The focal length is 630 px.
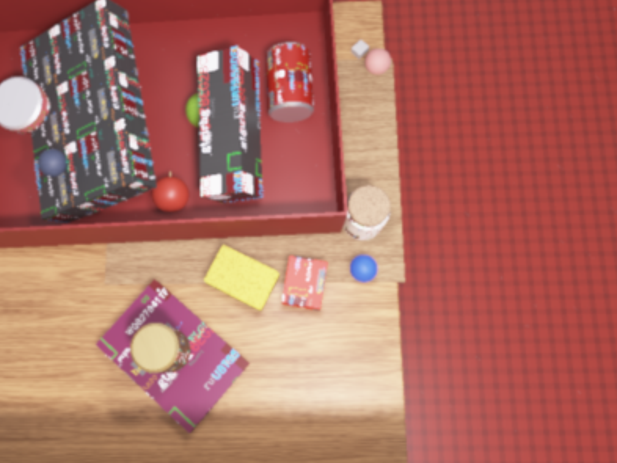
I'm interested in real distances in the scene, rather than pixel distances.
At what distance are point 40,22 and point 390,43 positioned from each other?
99.9cm

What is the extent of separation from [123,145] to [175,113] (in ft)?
0.583

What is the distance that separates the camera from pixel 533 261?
1.649 metres

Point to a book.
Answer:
(195, 377)

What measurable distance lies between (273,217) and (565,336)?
101.5 centimetres

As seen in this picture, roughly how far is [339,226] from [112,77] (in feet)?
1.356

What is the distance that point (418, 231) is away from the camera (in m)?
1.656

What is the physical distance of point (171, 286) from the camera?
998 mm

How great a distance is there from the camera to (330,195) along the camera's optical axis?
103.6cm

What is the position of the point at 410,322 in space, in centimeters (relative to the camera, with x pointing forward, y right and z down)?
(160.4, 25.1, 22.6)

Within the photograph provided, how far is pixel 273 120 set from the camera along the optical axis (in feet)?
3.482

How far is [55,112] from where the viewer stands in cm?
97.0

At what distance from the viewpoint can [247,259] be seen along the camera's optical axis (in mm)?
974

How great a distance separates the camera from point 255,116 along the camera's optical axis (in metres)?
0.972

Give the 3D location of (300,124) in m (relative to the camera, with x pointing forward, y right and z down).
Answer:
(1.061, -0.014, -0.179)

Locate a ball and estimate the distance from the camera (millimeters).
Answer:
(363, 269), 971 millimeters

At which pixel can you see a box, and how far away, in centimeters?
[230, 126], 92.9 centimeters

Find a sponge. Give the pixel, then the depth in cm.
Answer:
(242, 278), 96.7 cm
